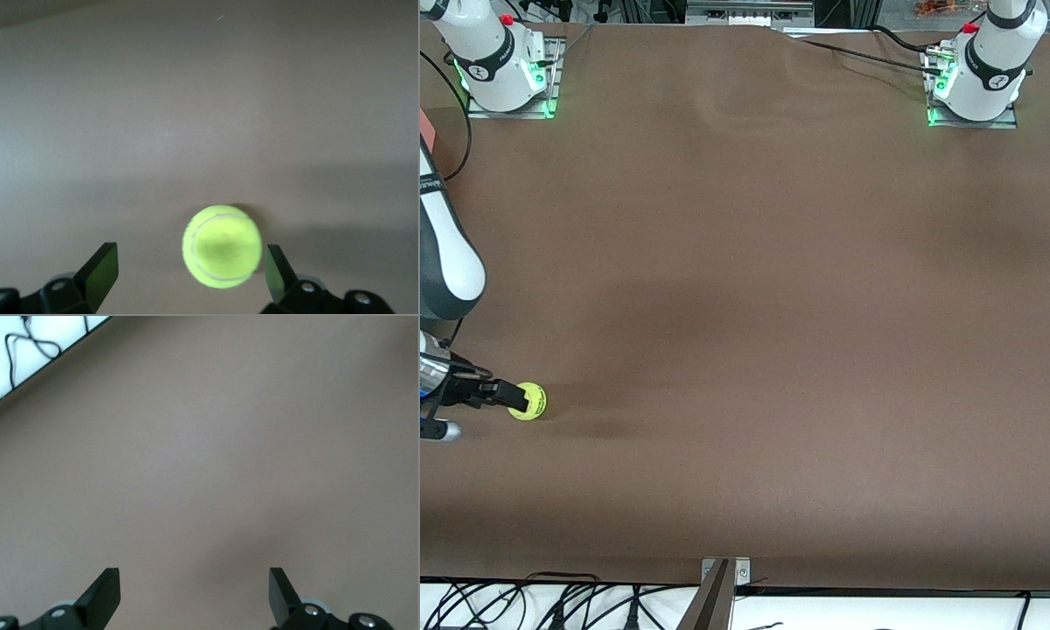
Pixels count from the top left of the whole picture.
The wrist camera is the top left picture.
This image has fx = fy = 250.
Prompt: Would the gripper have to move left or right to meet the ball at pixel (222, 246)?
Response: right

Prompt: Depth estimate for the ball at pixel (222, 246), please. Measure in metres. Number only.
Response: 0.206

